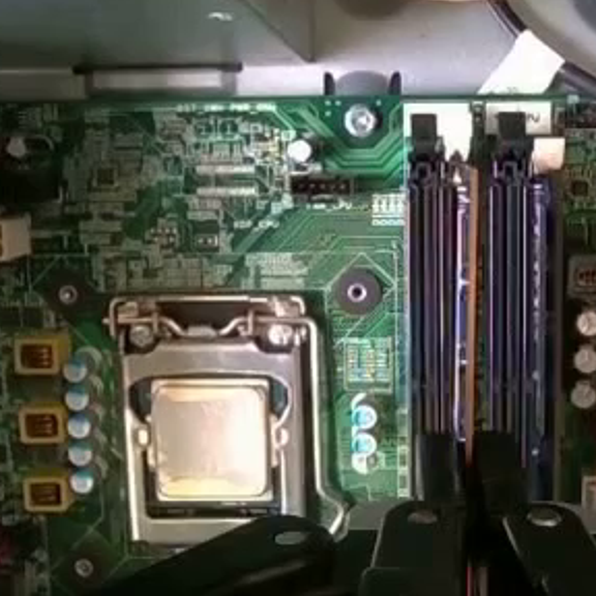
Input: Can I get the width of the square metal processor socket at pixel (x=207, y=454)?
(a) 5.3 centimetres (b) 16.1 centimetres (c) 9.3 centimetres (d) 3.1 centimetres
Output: d
